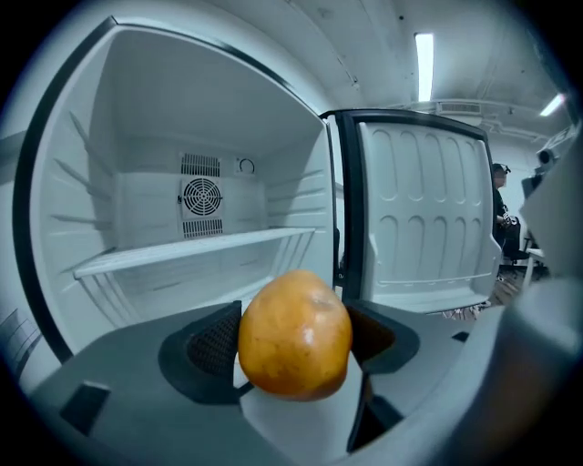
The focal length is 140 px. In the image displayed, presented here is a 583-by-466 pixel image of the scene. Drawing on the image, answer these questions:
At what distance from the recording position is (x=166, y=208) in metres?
0.209

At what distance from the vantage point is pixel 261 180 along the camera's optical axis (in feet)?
1.245

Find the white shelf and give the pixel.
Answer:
[191, 253]

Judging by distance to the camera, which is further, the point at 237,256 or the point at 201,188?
the point at 237,256

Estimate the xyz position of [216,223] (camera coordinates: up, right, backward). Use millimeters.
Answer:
(23, -178, -294)

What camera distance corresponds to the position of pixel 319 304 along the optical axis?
2.68 inches

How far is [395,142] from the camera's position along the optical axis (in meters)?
0.208

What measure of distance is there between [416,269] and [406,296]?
0.060 meters

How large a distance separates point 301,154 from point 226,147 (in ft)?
0.604

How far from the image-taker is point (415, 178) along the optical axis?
0.208m

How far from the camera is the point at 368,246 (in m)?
0.235

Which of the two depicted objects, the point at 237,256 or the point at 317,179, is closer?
the point at 317,179

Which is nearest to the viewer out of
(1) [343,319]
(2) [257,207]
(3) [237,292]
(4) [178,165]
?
(1) [343,319]

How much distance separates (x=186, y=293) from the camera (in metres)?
0.237

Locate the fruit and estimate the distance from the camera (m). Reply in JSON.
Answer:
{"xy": [296, 335], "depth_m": 0.056}

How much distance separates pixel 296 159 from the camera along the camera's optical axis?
0.997ft

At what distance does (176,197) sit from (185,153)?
9.9cm

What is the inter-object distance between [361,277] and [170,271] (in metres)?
0.382

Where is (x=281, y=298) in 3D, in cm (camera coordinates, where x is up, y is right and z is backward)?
(-3.6, -0.7, -7.2)
